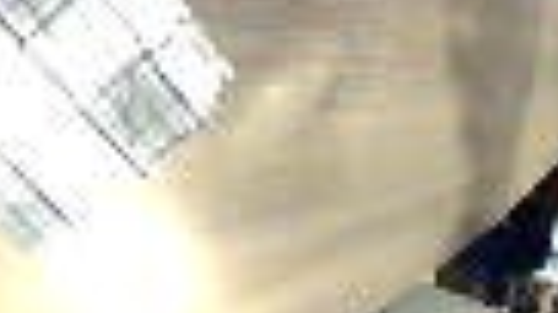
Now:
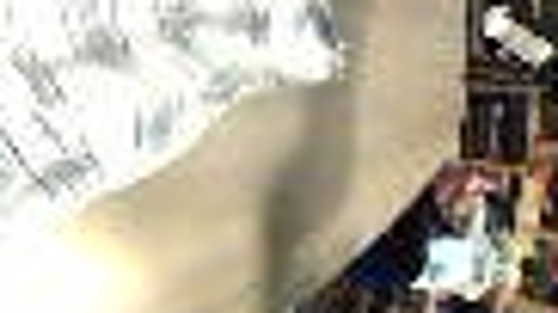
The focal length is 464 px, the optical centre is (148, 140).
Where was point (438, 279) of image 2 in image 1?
out of view
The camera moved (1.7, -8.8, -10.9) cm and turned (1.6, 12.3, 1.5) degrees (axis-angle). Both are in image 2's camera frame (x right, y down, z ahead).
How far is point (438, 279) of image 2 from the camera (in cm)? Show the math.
Same point in image 1: out of view, so can't triangulate
Estimated depth: about 149.1 cm
